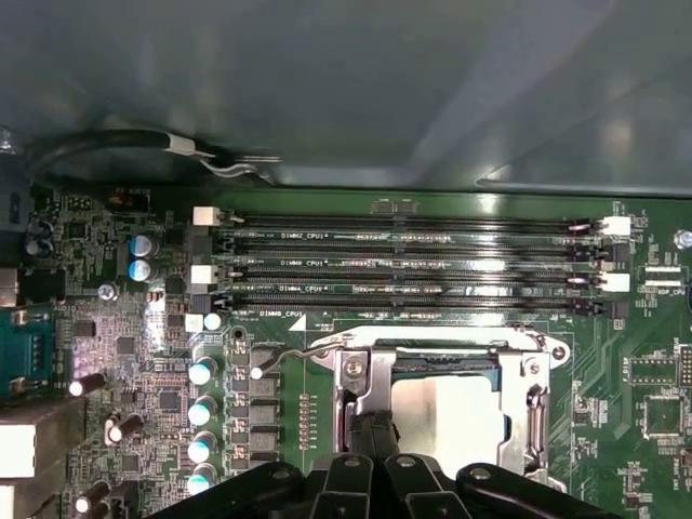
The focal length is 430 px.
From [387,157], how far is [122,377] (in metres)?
0.13

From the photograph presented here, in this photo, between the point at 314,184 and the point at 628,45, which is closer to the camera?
the point at 628,45

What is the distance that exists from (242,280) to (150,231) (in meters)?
0.04

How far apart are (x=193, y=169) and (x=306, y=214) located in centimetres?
4.5

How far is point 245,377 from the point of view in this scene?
0.544 ft

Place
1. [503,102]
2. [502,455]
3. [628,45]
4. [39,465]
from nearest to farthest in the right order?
1. [628,45]
2. [503,102]
3. [39,465]
4. [502,455]

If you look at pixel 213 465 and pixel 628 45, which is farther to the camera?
pixel 213 465

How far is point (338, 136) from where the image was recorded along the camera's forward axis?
118 mm

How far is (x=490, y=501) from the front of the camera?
0.329ft

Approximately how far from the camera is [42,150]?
103 mm

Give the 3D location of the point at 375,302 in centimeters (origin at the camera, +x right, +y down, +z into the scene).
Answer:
(1.2, 1.4, 16.7)

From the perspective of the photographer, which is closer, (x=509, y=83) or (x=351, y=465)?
(x=509, y=83)

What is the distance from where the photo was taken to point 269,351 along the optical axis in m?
0.16

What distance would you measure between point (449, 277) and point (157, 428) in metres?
0.13

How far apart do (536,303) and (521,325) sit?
0.036ft

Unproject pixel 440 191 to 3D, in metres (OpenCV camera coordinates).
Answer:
(0.038, -0.029, 0.170)

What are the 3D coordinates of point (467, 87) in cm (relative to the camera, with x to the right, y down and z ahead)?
(2.4, -3.5, 8.4)

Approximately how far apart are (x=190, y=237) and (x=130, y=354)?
2.15 inches

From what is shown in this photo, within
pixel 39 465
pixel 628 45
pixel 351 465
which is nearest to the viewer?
pixel 628 45

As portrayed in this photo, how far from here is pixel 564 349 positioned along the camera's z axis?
17.1 centimetres

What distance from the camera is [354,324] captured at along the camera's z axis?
0.17m

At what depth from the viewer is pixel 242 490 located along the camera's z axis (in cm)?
9.8

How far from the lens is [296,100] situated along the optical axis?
0.308 feet
